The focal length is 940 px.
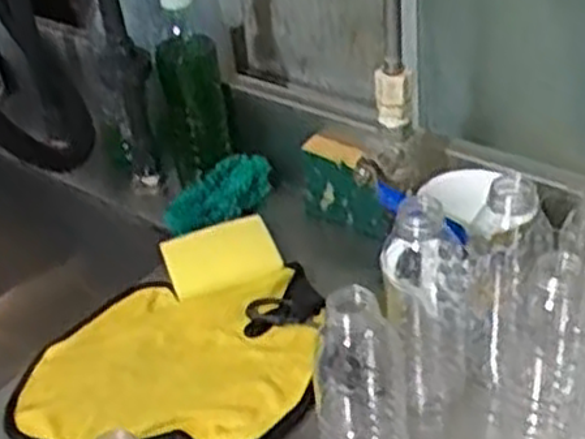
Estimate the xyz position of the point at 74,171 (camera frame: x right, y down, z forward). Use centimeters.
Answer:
(-22.1, -4.9, 94.5)

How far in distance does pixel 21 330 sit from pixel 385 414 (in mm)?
826

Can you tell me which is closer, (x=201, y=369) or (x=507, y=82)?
(x=201, y=369)

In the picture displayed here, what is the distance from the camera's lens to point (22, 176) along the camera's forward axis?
1.297 metres

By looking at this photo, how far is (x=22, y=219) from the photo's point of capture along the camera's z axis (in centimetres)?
137.3

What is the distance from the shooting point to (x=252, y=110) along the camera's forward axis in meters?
0.978

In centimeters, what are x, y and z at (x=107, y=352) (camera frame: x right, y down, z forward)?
(-15.5, 11.1, 78.3)

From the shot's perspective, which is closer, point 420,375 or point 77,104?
point 420,375

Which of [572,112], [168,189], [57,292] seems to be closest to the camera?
[572,112]

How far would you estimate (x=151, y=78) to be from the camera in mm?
934

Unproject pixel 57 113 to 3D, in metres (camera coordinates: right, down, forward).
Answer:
(-0.279, -0.126, 1.109)

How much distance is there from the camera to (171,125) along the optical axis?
3.128 feet

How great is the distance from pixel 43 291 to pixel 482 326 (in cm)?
76.7

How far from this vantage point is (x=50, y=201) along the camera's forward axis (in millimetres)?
1388

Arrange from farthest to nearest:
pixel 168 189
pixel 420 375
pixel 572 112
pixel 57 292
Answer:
pixel 57 292
pixel 168 189
pixel 572 112
pixel 420 375

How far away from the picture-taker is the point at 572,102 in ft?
2.743

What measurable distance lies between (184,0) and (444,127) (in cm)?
28.0

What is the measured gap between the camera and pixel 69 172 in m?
0.928

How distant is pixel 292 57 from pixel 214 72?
0.166 meters

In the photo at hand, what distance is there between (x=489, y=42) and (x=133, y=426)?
18.12 inches

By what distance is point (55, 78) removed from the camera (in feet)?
3.553

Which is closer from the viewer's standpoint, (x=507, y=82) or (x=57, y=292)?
(x=507, y=82)

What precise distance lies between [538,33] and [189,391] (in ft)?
1.407
